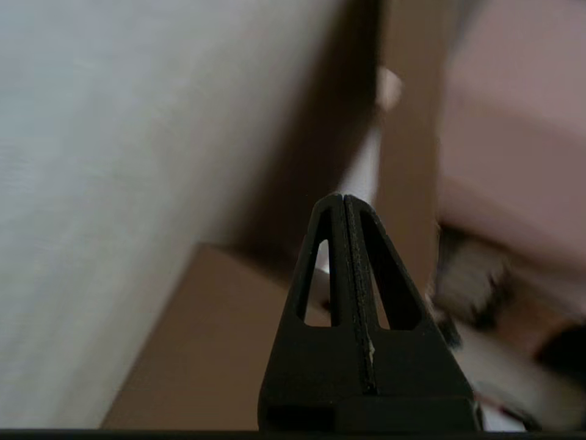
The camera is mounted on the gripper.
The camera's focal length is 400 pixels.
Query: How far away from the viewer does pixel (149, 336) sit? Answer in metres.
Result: 0.250 m
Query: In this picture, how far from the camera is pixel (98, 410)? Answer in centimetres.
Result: 23.8 cm
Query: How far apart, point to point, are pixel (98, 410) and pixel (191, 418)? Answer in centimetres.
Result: 6.0 cm
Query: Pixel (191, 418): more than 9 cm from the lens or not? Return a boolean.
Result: true
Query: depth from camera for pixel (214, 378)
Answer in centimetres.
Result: 23.5 cm
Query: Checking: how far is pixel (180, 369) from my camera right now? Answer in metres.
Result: 0.238 m
